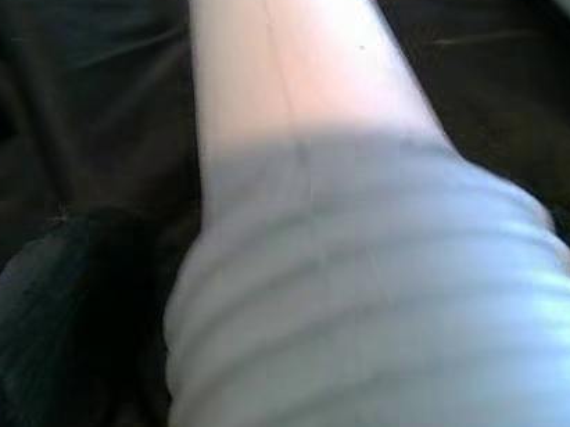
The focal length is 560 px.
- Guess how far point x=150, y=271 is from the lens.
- 8.6 centimeters
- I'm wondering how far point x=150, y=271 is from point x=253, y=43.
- 3.8 centimeters
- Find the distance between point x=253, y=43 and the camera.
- 8.5 centimeters
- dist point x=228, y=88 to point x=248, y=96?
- 0.6 centimeters
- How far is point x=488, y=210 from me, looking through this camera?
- 6.6 centimeters
